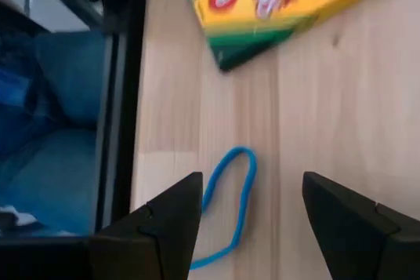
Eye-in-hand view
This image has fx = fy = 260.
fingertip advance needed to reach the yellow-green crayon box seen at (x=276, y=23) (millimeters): 51
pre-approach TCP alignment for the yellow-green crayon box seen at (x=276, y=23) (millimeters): right: 13; up: 66
